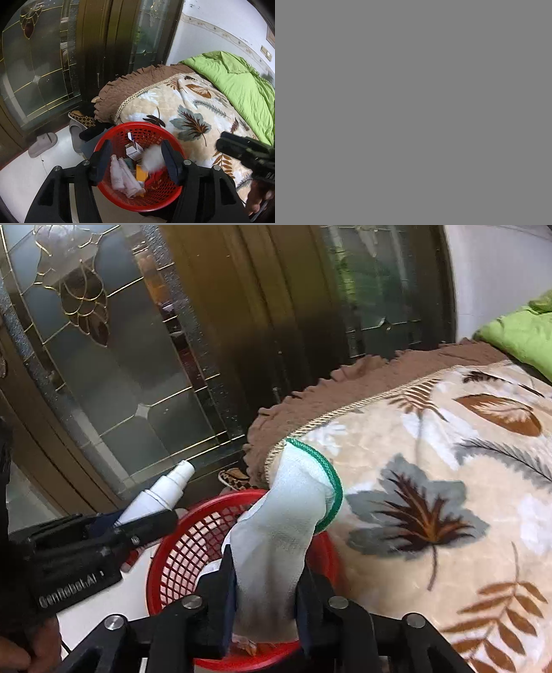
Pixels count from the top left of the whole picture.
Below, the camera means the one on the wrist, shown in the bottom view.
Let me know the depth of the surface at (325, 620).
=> ~6.8 cm
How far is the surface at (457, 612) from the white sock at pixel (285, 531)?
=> ~18.4 cm
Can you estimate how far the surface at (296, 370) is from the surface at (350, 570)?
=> ~66.1 cm
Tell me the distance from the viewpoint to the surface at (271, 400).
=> ~80.6 cm
